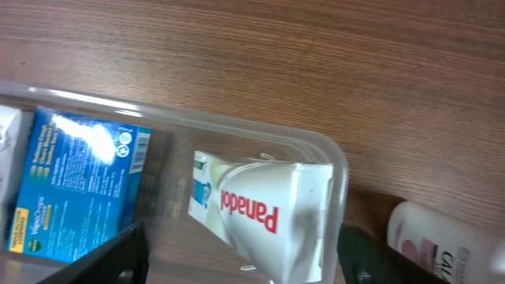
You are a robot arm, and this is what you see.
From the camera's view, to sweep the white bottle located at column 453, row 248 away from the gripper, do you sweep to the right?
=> Yes
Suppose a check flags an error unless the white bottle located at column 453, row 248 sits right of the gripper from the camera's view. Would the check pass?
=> Yes
